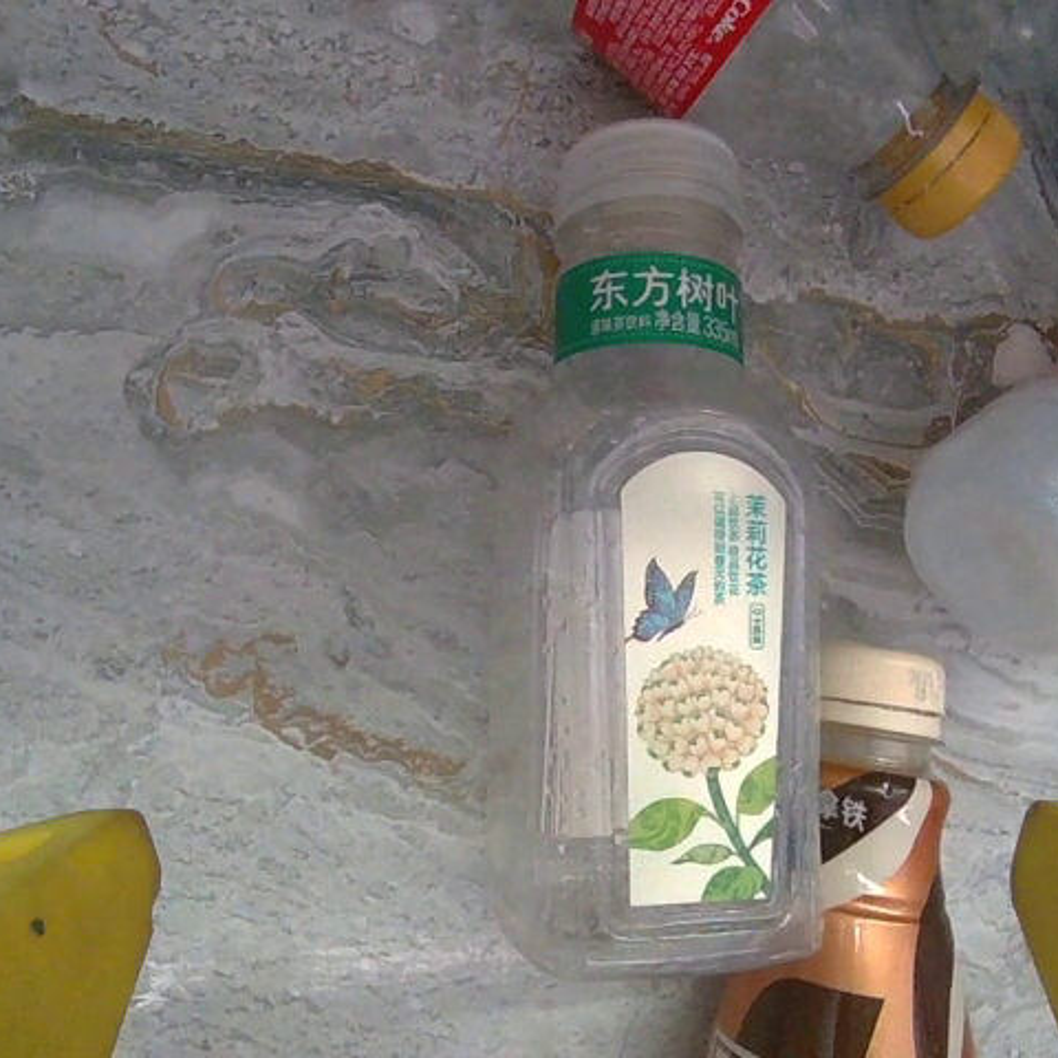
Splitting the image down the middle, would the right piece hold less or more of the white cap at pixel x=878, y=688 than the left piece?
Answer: more
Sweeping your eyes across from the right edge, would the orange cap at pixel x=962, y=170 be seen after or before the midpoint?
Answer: before
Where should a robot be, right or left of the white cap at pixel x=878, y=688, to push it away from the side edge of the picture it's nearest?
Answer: right
